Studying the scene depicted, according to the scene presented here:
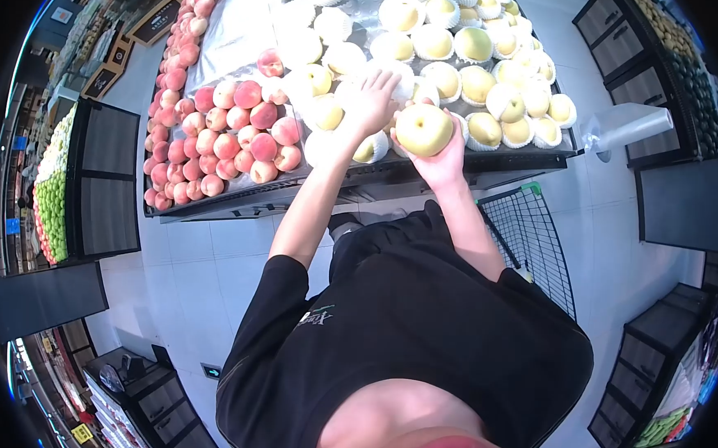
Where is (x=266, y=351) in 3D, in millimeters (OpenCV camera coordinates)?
(-104, 144, 244)

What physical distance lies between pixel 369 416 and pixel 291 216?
0.32 metres

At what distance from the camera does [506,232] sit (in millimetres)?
1081

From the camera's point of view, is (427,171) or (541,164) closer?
(427,171)

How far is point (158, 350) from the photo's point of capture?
1.99 meters

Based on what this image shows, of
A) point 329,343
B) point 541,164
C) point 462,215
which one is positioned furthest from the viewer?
point 541,164

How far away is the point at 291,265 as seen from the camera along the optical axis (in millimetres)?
365

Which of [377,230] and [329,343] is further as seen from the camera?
[377,230]

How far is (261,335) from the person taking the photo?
0.897 ft

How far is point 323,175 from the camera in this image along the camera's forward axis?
0.41 m

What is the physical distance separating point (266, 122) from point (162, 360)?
3.18 meters

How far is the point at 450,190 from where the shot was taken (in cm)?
39.4

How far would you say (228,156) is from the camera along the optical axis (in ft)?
2.05

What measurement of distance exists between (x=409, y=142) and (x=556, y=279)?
955 millimetres

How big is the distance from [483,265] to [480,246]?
3.6 centimetres

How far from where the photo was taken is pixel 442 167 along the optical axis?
1.264 ft

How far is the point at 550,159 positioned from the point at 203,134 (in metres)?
1.07

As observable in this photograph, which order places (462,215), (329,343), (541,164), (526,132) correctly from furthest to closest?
1. (541,164)
2. (526,132)
3. (462,215)
4. (329,343)

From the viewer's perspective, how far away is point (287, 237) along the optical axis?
39.6cm

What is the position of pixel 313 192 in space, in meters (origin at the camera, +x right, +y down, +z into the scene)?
(-0.075, -0.050, 0.405)

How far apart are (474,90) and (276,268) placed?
591 millimetres

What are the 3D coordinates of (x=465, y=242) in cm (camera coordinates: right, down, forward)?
(18.5, 3.3, 41.1)

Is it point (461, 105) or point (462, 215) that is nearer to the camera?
point (462, 215)
